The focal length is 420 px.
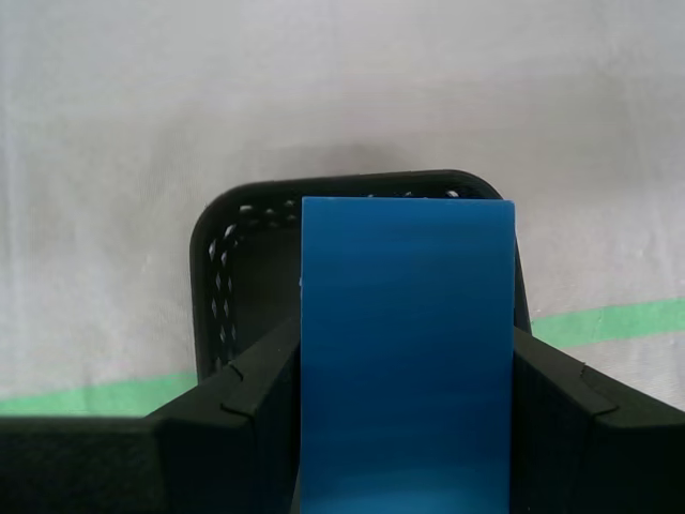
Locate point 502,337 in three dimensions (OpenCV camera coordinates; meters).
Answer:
(0.028, 0.014, 0.078)

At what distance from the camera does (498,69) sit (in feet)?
0.840

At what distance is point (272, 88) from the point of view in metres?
0.237

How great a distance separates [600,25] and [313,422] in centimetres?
31.4

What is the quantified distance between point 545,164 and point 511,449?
0.708ft

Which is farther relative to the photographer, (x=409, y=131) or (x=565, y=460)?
(x=409, y=131)

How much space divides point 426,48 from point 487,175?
8.5 cm

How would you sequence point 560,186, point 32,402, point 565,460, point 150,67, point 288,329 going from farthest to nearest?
point 560,186, point 150,67, point 32,402, point 288,329, point 565,460

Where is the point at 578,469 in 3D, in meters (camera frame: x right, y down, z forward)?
(0.033, 0.030, 0.061)

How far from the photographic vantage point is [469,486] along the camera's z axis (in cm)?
7.8

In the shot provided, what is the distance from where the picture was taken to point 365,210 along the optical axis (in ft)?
0.253

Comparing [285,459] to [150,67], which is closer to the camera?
[285,459]

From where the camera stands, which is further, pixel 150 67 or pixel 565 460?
pixel 150 67

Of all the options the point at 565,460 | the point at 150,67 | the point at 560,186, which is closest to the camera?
the point at 565,460

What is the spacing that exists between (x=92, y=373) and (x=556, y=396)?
0.217 meters

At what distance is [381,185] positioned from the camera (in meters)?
0.182

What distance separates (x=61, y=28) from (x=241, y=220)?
0.153 meters

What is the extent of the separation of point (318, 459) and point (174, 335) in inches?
6.36

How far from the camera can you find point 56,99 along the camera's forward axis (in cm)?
22.0

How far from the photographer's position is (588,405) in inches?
2.36

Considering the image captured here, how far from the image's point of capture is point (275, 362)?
0.245ft

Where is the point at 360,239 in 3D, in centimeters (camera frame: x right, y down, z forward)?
(0.2, -0.4, 7.7)

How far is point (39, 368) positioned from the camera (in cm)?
20.4
